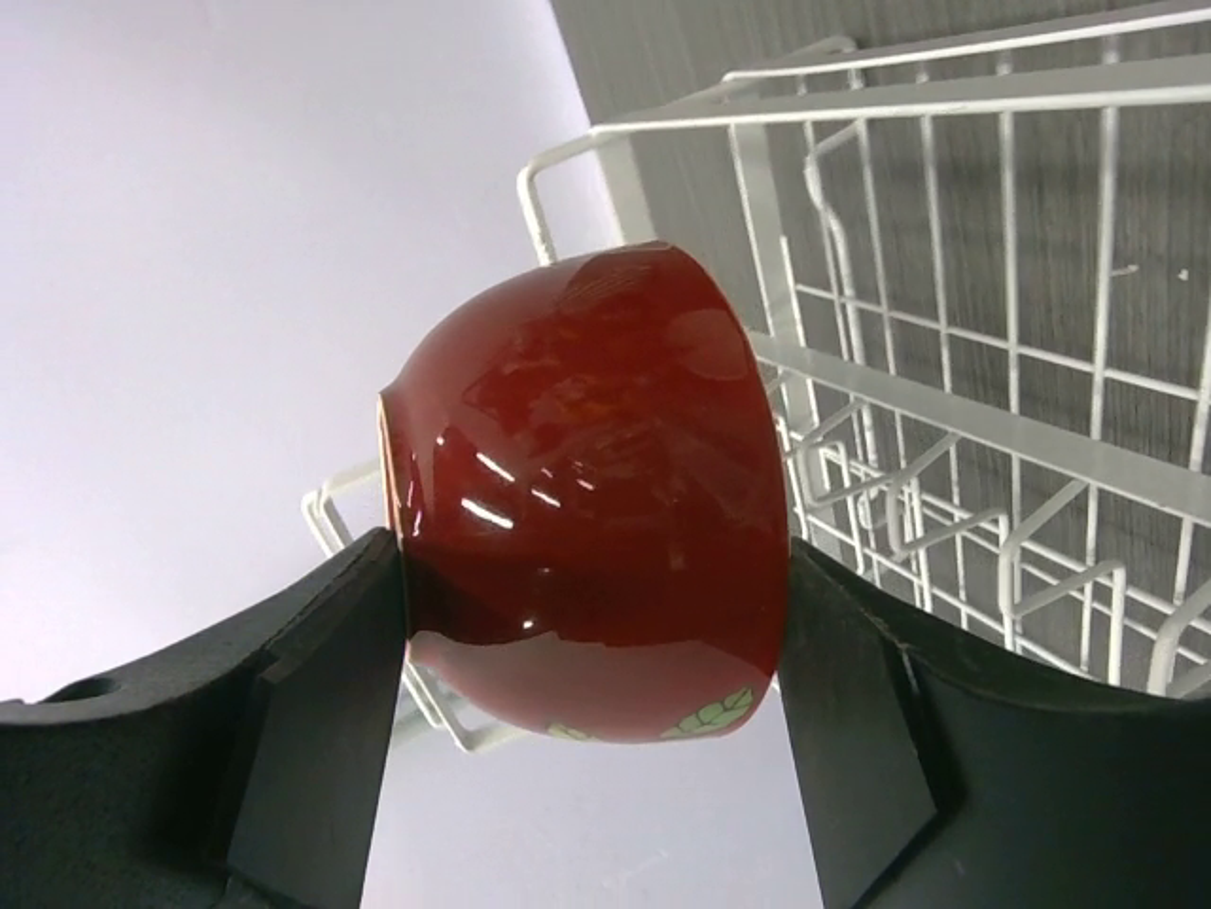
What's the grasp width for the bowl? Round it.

Around 3 inches, I'd say.

